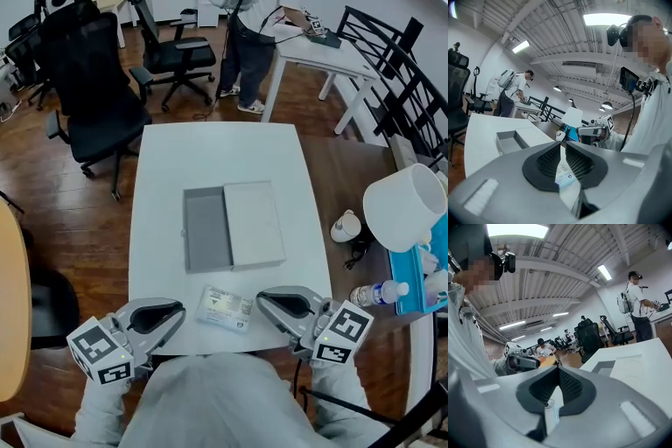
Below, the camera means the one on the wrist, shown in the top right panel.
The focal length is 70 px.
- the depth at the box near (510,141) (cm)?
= 32.7
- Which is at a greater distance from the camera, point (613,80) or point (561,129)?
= point (613,80)
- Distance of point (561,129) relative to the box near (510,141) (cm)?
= 82.7
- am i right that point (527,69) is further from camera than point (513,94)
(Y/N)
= Y
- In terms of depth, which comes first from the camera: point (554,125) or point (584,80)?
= point (554,125)
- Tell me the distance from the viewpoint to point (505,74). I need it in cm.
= 98.3
